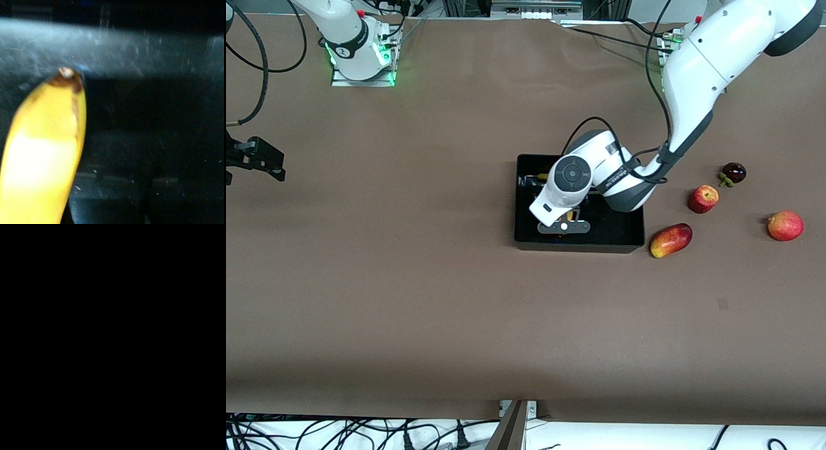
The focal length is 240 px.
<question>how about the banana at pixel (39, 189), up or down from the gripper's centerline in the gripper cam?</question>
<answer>up</answer>
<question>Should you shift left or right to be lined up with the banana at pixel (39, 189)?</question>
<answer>left</answer>
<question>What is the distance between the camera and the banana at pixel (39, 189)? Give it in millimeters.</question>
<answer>115 millimeters</answer>
